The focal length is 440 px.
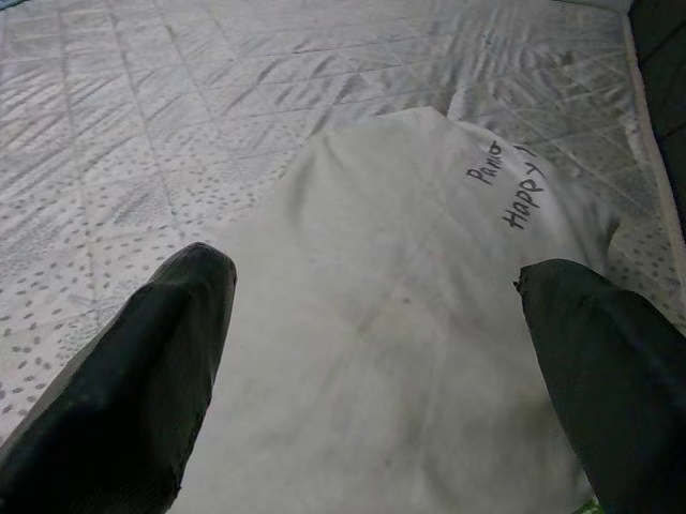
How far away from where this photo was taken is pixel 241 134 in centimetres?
65.3

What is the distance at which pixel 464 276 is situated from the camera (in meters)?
0.291

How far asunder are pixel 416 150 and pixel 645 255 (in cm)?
34.1

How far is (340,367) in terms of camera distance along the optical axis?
238 millimetres

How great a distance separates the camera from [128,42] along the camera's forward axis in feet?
2.715

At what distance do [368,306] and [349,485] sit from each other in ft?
0.325

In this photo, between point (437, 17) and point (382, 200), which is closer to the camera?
point (382, 200)

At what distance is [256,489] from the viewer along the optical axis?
0.200 metres

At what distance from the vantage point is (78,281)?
46.6cm

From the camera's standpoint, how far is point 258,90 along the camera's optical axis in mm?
735

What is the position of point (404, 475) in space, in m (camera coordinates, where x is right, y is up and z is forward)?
(0.027, -0.102, 0.204)

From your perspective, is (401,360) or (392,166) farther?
(392,166)

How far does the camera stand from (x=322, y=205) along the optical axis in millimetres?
342

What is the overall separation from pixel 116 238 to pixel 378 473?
0.431m

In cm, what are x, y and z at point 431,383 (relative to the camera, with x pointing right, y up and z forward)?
(4.5, -6.8, 23.5)

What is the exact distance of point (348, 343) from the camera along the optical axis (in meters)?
0.248

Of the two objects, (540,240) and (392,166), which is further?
(392,166)

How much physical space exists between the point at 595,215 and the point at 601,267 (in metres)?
0.060

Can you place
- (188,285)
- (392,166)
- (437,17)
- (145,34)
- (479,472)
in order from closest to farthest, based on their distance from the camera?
1. (188,285)
2. (479,472)
3. (392,166)
4. (145,34)
5. (437,17)

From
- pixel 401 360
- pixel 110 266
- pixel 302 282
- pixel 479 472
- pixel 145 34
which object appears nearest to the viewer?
pixel 479 472

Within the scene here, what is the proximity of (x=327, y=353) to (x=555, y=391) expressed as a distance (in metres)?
0.164

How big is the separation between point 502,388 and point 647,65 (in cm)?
84.8

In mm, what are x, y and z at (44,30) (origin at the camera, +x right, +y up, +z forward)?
(-582, 437, 847)
